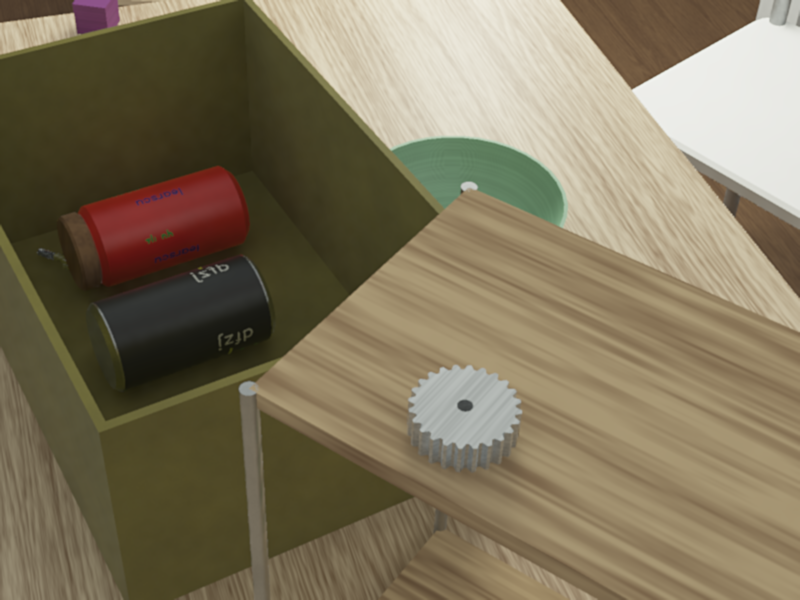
The range from the camera to the cube located at (95, 15) is 1.29 m.
The range from the camera to the spot at (454, 235) is 0.65 m.
The range from the camera to the gear located at (464, 418) is 0.54 m.
The range from the camera to the jar located at (153, 228) is 1.00 m.
The range from the camera to the spot at (357, 139) is 0.92 m.
